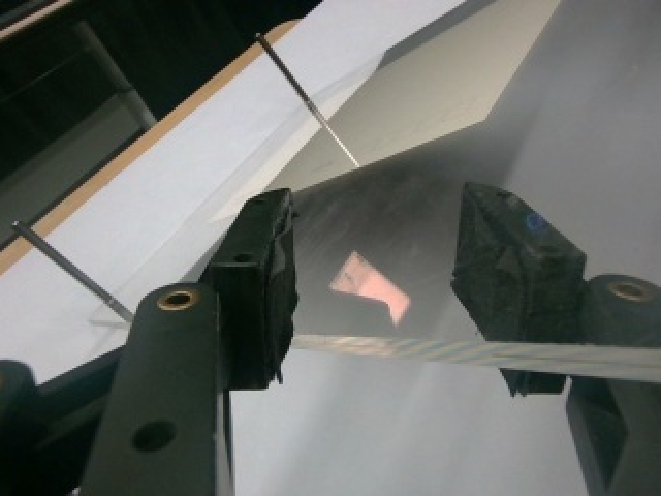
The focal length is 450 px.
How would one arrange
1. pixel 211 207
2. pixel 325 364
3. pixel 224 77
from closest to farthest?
pixel 325 364
pixel 211 207
pixel 224 77

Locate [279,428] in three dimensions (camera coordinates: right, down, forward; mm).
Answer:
(-20, 72, 178)

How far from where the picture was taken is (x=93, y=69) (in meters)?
1.724

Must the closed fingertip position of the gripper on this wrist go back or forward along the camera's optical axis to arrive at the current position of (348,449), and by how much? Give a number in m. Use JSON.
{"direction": "forward", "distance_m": 0.055}

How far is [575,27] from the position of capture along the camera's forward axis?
12.84 inches

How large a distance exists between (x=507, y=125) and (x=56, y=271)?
13.05 inches

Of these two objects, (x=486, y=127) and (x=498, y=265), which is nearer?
(x=498, y=265)

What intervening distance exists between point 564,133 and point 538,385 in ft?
0.681

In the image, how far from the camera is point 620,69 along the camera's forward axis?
267mm

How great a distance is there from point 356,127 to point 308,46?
22.8 cm

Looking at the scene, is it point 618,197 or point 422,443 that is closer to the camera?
point 422,443

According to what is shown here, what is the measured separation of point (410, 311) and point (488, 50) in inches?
10.01

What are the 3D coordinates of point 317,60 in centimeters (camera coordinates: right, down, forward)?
(-1.3, -19.4, 46.6)

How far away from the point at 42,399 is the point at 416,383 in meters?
0.131

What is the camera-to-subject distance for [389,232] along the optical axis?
0.238m

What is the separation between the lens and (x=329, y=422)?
0.172 meters

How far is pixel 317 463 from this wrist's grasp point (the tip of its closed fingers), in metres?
0.101

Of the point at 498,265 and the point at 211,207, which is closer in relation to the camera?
the point at 498,265

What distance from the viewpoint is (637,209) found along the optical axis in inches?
7.44

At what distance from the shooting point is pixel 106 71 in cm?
174.2

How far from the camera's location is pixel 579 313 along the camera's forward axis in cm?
7.7

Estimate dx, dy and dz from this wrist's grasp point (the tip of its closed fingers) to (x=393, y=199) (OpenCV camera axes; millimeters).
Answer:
(27, -23, 150)

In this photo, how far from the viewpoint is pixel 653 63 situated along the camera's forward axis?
0.259 metres

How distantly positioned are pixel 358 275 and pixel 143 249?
17.2 cm

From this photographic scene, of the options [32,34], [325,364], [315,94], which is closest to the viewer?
[325,364]

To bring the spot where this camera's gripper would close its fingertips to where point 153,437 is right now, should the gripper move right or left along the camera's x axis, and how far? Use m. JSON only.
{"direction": "left", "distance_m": 0.032}

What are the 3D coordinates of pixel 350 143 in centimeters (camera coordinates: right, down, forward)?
(1.4, -7.4, 31.9)
